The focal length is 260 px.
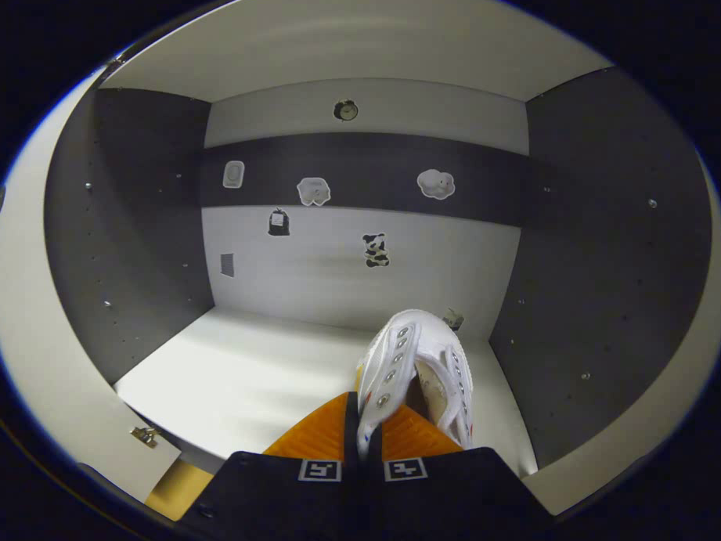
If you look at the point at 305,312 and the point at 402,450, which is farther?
the point at 305,312

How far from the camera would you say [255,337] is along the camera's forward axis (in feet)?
1.093

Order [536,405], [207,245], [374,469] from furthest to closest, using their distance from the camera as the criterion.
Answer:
[207,245] > [536,405] > [374,469]

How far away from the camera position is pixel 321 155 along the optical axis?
0.308 metres

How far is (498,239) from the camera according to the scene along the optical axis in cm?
30.9

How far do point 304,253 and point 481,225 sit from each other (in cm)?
25.1

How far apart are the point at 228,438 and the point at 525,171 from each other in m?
0.500

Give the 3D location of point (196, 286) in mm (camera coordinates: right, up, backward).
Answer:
(-278, -28, -360)

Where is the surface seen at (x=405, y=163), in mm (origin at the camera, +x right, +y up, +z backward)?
(58, 159, -298)

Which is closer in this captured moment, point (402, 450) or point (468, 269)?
point (402, 450)

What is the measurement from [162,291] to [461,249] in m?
0.431

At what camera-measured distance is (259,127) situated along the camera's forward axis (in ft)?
0.985

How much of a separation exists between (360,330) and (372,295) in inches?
2.72

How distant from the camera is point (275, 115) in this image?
29.3cm

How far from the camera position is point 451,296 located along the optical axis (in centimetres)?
34.5

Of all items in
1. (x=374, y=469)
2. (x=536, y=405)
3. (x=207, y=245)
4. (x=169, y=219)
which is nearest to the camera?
(x=374, y=469)

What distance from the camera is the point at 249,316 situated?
39.0cm

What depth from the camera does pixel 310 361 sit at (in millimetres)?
296

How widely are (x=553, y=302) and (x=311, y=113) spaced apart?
408 mm

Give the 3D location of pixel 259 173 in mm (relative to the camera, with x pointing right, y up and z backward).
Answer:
(-148, 163, -324)

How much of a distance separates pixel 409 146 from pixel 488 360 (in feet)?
1.155

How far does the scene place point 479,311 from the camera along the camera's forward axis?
1.133ft

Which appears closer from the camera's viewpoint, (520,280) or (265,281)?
(520,280)
